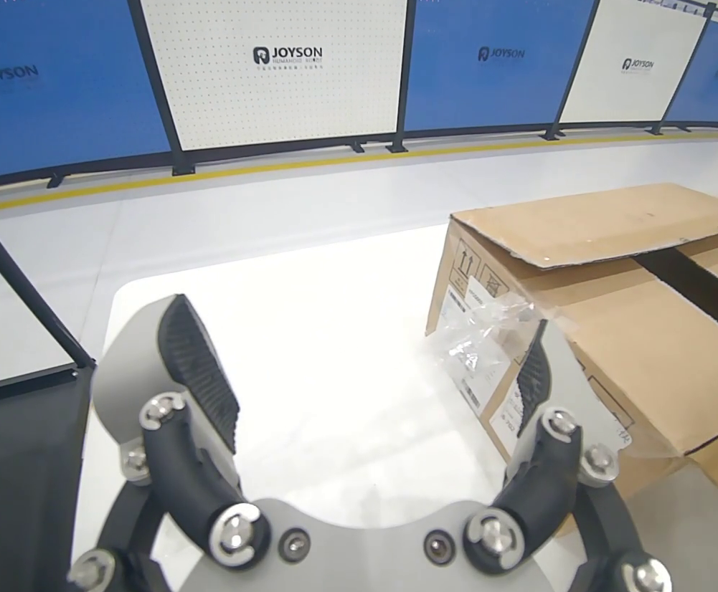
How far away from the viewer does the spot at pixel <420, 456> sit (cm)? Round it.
The camera is 31 cm from the spot at pixel <420, 456>.
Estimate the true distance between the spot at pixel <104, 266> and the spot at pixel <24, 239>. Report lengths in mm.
Approximately 595 mm.
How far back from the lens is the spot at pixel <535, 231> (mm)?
277 mm.
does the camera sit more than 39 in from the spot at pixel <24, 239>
Yes
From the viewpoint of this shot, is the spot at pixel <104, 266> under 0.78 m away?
No
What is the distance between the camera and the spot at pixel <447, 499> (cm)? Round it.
28 cm.
